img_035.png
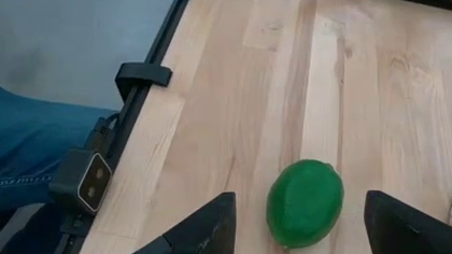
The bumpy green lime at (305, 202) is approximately 6.8 centimetres in width.
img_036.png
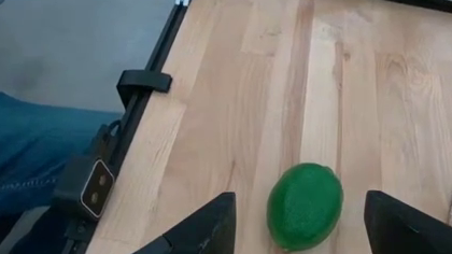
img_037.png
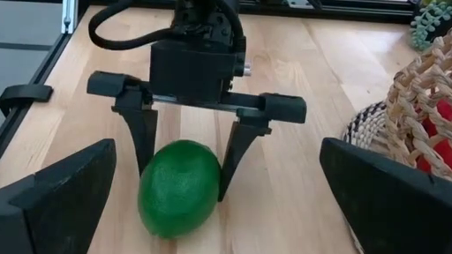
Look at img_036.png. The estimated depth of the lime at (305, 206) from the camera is 30.5 centimetres.
